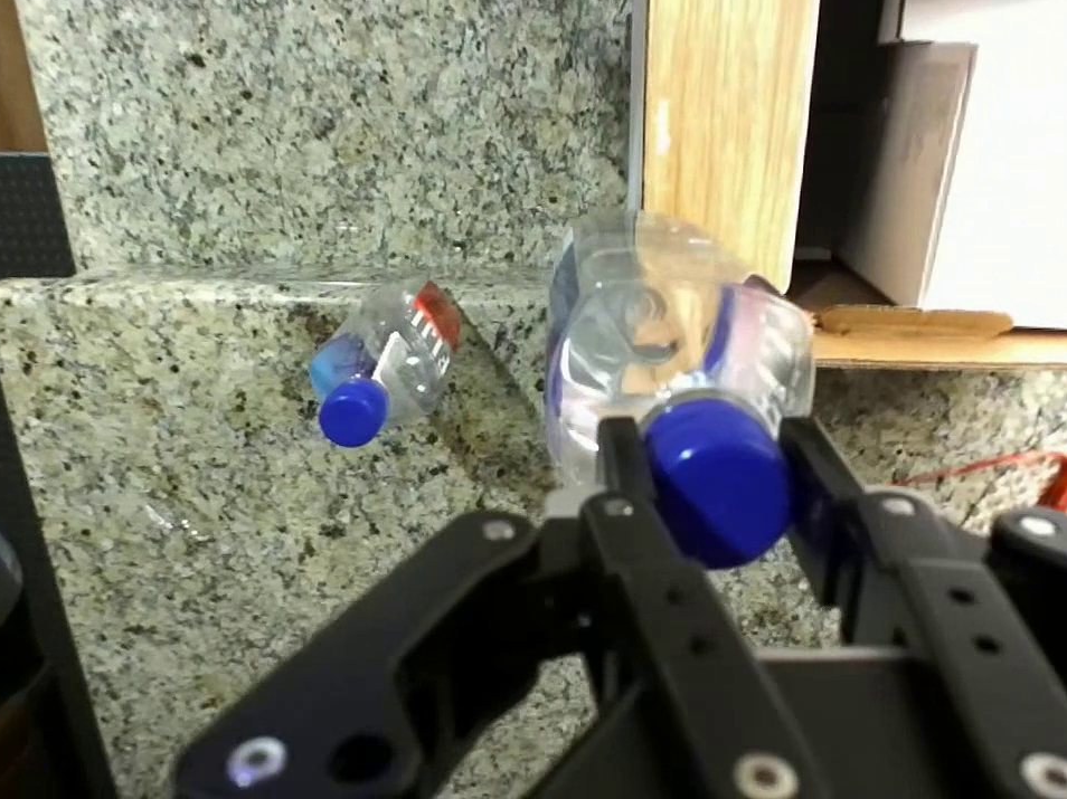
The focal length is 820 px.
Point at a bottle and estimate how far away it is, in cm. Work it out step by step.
Position in the image: (380, 361)
Edge pixels: (342, 325), (433, 408)
Apparent span = √((433 - 342)² + (408 - 325)²) = 123 px
Real span ≈ 6.8 cm
Distance from the camera = focal length × real span / apparent span = 820 × 6.8 / 123 = 45.3 cm
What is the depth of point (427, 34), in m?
0.606
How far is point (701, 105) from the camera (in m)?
0.462
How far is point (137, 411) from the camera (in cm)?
59.6
